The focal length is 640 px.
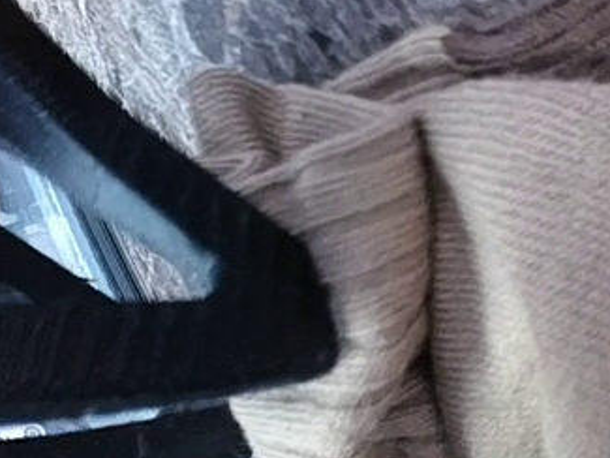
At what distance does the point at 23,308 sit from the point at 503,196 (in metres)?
0.047

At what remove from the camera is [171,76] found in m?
0.138

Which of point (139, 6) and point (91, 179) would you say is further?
point (139, 6)

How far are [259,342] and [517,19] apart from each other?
42 millimetres

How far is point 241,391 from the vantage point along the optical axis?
0.064 meters

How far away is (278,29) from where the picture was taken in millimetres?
97

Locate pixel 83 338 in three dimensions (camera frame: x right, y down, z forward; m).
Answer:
(-0.020, 0.010, 0.056)

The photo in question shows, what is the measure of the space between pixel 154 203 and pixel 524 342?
0.042m

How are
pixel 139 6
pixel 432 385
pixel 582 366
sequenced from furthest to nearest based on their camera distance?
pixel 139 6 → pixel 432 385 → pixel 582 366

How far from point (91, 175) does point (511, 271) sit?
0.151 feet

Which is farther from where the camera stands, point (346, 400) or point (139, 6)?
point (139, 6)

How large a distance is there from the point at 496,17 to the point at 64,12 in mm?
169

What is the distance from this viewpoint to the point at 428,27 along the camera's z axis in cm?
7.0

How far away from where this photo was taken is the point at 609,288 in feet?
0.178

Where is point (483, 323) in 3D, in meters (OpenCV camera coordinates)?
(0.020, 0.011, 0.070)

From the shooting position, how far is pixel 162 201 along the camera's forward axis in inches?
2.67

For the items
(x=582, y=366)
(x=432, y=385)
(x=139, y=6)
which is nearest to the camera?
(x=582, y=366)

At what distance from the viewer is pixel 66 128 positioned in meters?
0.066

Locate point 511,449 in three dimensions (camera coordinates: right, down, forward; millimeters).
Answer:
(25, 27, 72)

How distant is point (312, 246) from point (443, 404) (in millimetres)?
27

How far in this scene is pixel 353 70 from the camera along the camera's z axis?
0.080 metres

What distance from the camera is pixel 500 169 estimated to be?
0.061 meters

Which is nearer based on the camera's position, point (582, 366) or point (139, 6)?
point (582, 366)
